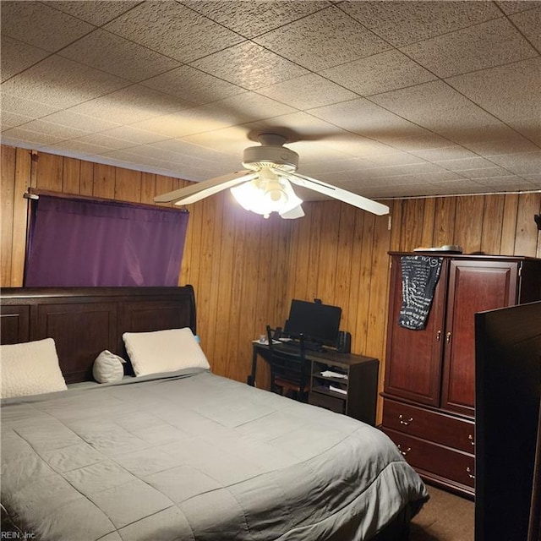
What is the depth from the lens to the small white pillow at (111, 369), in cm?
342.6
